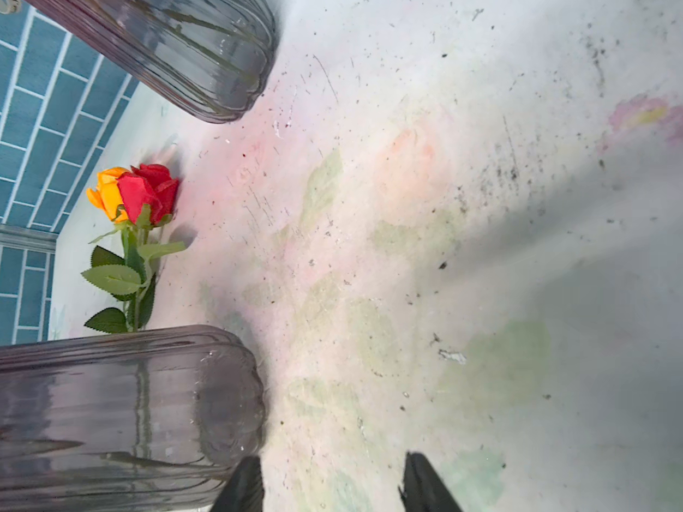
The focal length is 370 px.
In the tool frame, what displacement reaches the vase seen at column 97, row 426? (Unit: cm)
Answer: Left by 11.3 centimetres, down by 6.4 centimetres and forward by 6.9 centimetres.
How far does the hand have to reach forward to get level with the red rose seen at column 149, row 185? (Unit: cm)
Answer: 28.8 centimetres.
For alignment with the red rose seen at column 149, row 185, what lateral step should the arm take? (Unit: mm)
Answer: Left by 167 millimetres.
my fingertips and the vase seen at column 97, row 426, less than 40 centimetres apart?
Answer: Yes.
